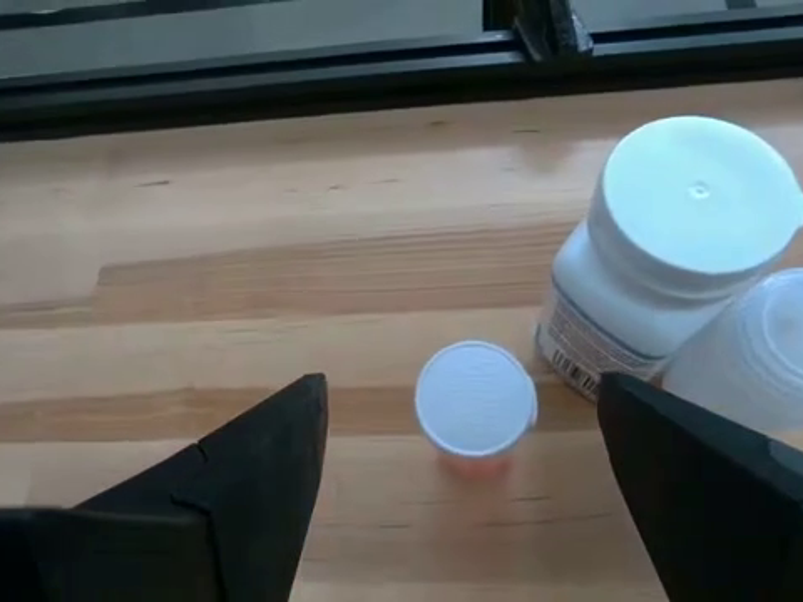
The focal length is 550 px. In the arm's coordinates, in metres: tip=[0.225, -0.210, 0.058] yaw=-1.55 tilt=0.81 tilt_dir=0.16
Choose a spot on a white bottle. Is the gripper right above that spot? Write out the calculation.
White bottle: at (701, 208)
Where the gripper would land: (478, 405)
Offset right in the image ≈ 0.047 m
Offset up in the image ≈ 0.033 m
Image right, in the arm's axes = (cos(yaw), sin(yaw)) = (cos(-1.55), sin(-1.55)) = (0.021, -1.000)
Image up, in the arm's axes = (-sin(yaw), cos(yaw)) = (1.000, 0.021)
Move = offset right · image right + offset up · image up = 0.047 · (0.021, -1.000) + 0.033 · (1.000, 0.021) = (0.034, -0.046) m
Target = tip + move = (0.225, -0.210) + (0.034, -0.046) = (0.259, -0.256) m
Distance to move = √(0.034² + (-0.046)²) = 0.057 m
Lined up (within 0.02 m)? 0.057 ≥ 0.02, so no
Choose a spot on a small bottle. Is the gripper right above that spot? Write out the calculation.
Small bottle: at (795, 353)
Where the gripper would land: (478, 405)
Offset right in the image ≈ 0.069 m
Offset up in the image ≈ 0.010 m
Image right, in the arm's axes = (cos(yaw), sin(yaw)) = (cos(-1.55), sin(-1.55)) = (0.021, -1.000)
Image up, in the arm's axes = (-sin(yaw), cos(yaw)) = (1.000, 0.021)
Move = offset right · image right + offset up · image up = 0.069 · (0.021, -1.000) + 0.010 · (1.000, 0.021) = (0.011, -0.069) m
Target = tip + move = (0.225, -0.210) + (0.011, -0.069) = (0.236, -0.279) m
Distance to move = √(0.011² + (-0.069)²) = 0.070 m
Lined up (within 0.02 m)? 0.070 ≥ 0.02, so no
